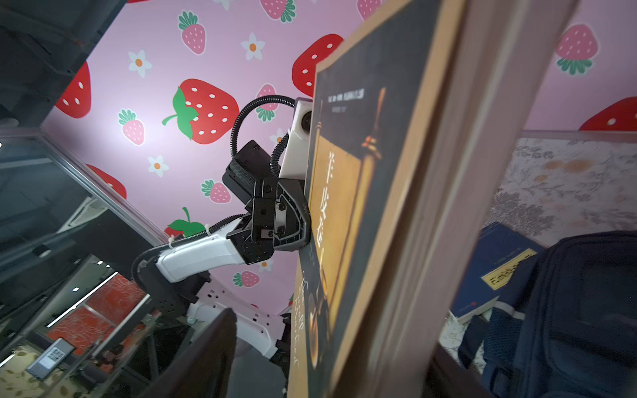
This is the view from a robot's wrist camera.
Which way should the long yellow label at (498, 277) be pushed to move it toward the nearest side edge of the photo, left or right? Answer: right
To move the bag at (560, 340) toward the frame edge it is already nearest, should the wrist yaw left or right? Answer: left
